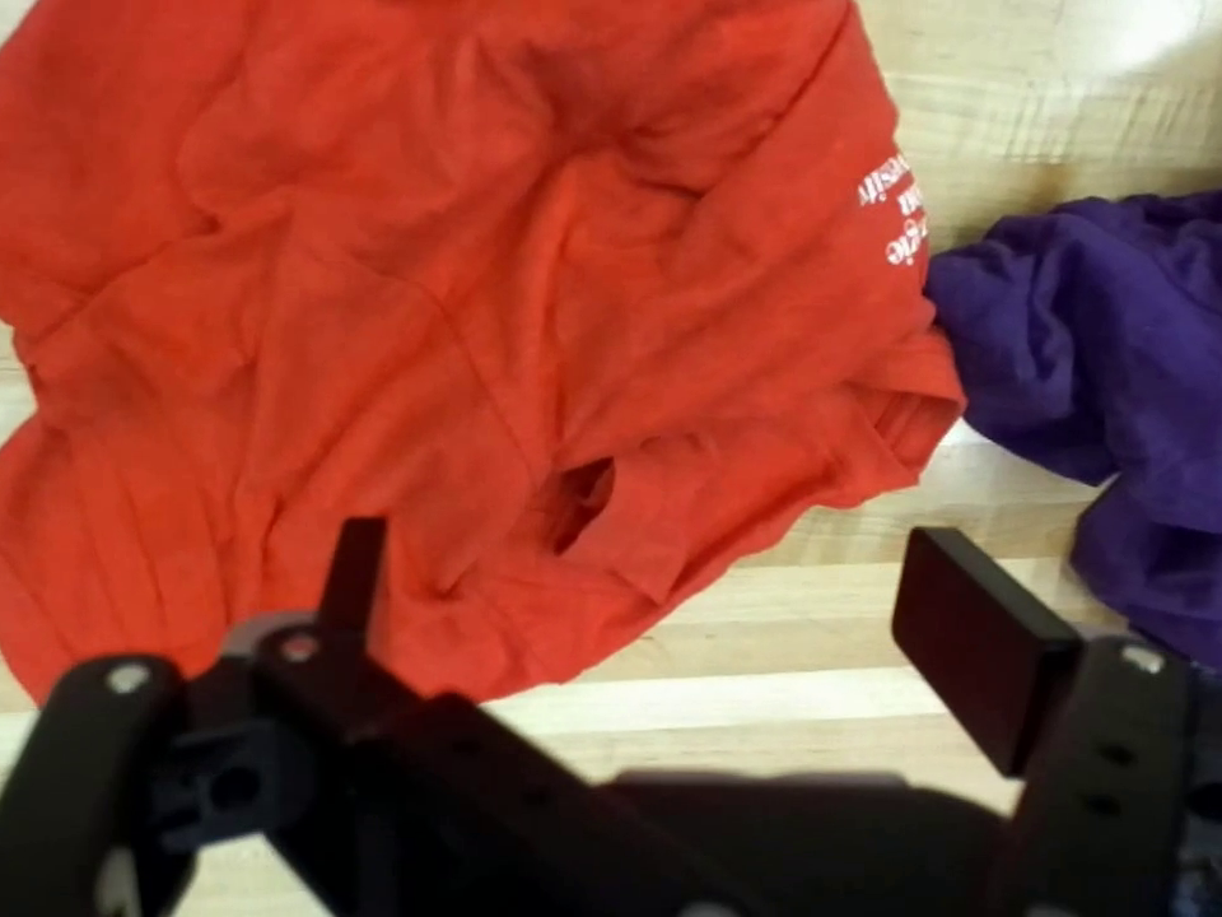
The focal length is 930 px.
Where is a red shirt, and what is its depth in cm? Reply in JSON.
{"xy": [453, 333], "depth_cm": 27.9}
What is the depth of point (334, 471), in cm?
30.1
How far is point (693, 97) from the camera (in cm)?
24.5
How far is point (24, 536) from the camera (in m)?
0.322
